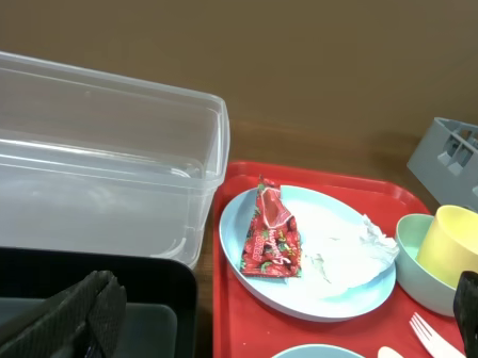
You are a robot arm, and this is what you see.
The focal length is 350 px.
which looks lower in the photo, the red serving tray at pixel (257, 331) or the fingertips The red serving tray at pixel (257, 331)
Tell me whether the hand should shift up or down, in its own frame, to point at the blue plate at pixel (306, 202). Down
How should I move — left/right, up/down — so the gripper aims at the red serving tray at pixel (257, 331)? Left 25 mm; down 165 mm
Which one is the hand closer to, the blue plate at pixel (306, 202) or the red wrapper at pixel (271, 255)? The red wrapper
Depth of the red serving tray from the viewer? 272 mm
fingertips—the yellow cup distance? 263 mm
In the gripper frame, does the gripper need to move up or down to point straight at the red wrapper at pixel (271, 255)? Down
